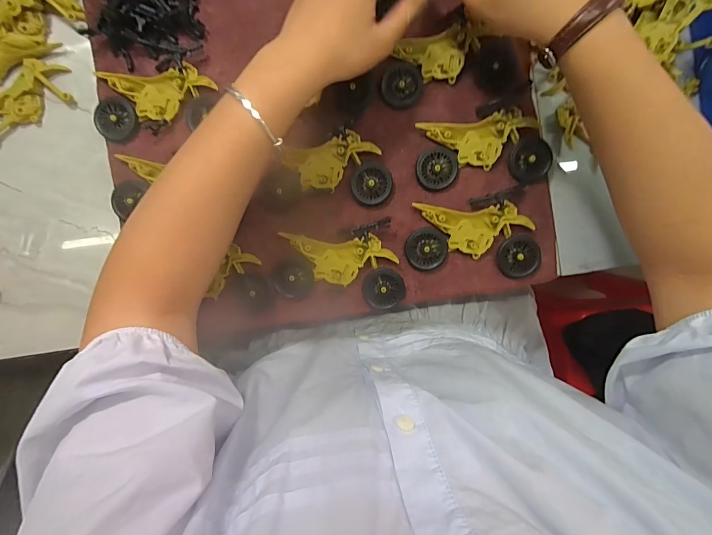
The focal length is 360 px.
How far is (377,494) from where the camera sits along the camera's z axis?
0.19 m

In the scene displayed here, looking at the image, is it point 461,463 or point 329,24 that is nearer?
point 461,463

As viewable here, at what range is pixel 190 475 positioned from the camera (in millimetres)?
169

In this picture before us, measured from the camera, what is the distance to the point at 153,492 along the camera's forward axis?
0.16 m

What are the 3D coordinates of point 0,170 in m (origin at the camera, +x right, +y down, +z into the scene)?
(-0.332, -0.090, 0.339)

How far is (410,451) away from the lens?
216 millimetres

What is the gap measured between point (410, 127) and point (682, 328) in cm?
24.8

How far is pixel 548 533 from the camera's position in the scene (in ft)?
0.55

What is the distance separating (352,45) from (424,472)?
0.27m

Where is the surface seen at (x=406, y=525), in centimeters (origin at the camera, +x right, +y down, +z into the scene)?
(2.5, 12.9, 18.2)

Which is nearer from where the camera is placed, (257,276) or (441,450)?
(441,450)

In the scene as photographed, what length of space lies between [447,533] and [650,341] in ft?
0.59

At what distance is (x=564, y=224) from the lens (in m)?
0.35

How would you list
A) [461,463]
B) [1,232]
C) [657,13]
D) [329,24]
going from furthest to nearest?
[1,232] → [657,13] → [329,24] → [461,463]

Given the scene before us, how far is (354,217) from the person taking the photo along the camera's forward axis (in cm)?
33.3

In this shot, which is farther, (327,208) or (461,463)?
(327,208)

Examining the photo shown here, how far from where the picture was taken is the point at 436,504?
0.620ft

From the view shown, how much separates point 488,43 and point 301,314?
29.4 centimetres

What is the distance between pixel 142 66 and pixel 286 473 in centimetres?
36.0

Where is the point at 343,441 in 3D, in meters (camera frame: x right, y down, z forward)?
(-0.007, 0.103, 0.216)

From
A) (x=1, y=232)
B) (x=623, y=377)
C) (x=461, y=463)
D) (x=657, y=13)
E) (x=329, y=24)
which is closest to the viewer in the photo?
(x=461, y=463)

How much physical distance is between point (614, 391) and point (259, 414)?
0.26m

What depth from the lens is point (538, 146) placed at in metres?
0.33
